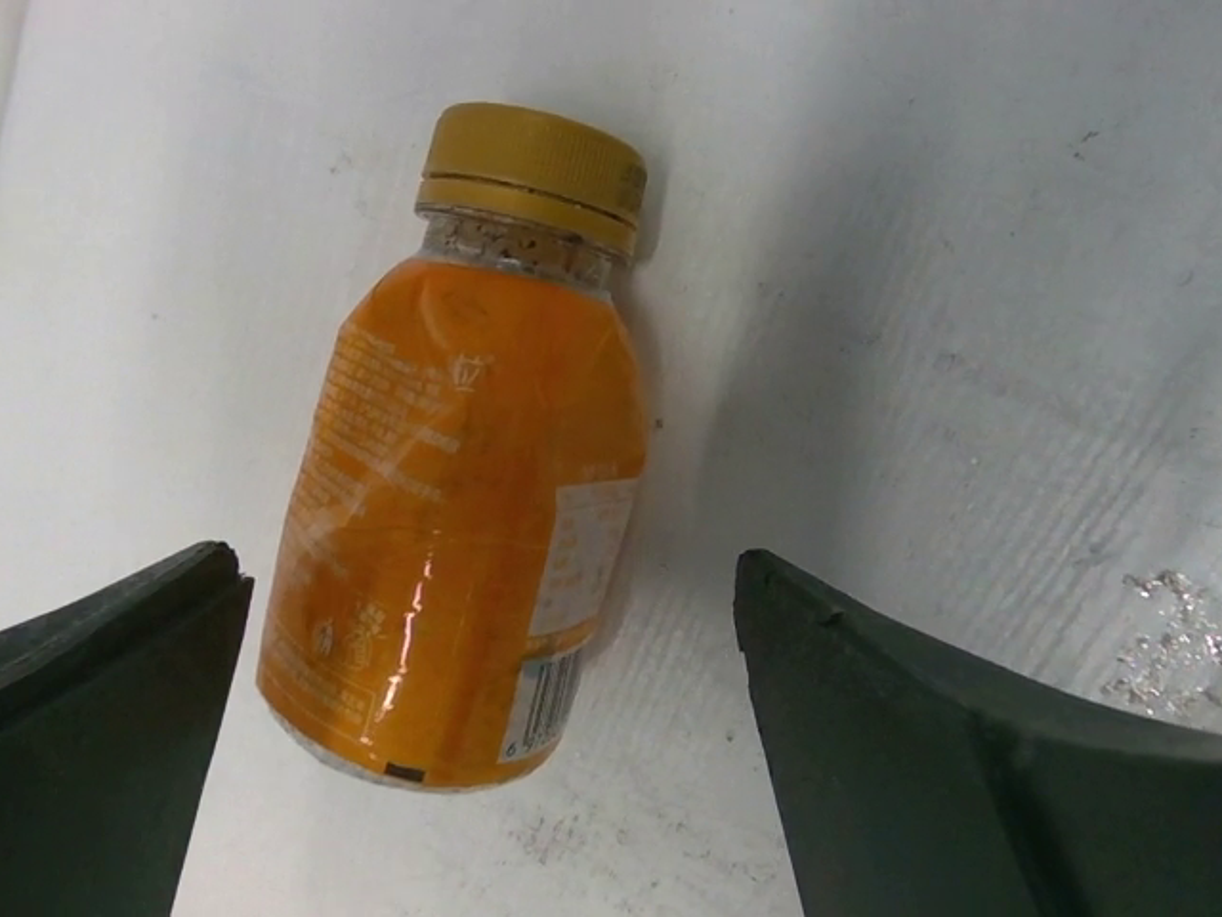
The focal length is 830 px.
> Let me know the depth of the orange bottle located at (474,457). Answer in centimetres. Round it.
Approx. 13cm
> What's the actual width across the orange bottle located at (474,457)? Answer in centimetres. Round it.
Approx. 6cm
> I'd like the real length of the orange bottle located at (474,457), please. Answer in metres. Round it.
Approx. 0.11m
